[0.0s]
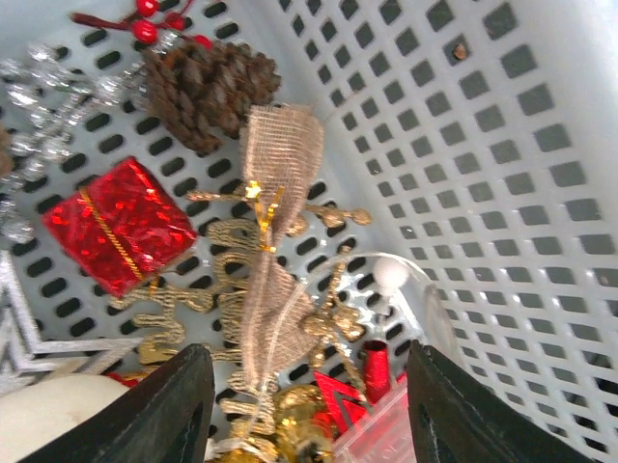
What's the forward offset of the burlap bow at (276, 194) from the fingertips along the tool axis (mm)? The burlap bow at (276, 194): 66 mm.
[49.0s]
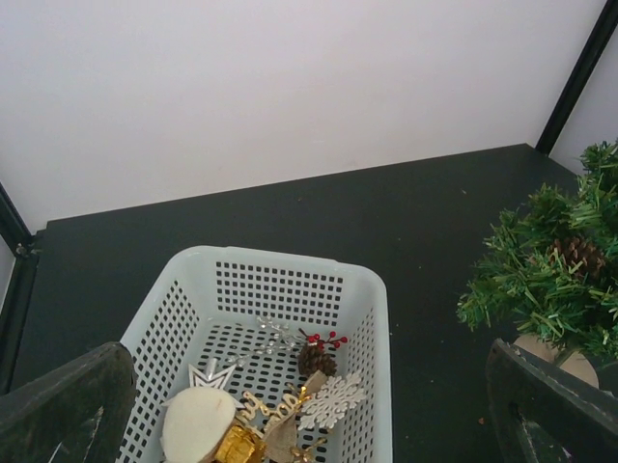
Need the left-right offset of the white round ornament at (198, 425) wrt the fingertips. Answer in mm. Roughly 117 mm left for the white round ornament at (198, 425).
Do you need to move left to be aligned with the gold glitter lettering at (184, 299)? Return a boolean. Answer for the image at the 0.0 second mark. True
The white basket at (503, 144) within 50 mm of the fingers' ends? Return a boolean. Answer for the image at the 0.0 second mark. False
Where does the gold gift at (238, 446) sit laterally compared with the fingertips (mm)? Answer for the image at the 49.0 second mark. It's 71 mm left.
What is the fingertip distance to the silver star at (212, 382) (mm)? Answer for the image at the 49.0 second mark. Around 388 mm, I'd say.
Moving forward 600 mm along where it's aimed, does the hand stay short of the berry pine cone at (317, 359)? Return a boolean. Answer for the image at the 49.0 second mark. False
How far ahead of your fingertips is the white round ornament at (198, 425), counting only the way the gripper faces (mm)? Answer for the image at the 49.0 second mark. Around 187 mm forward.
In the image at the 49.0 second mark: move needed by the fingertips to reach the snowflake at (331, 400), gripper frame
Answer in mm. 19 mm right, 257 mm down and 210 mm forward from the fingertips.
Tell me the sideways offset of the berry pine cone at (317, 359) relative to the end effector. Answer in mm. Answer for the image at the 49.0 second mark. Best guess: 4 mm right.
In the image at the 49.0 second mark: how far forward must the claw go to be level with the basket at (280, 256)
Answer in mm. The basket at (280, 256) is 343 mm ahead.
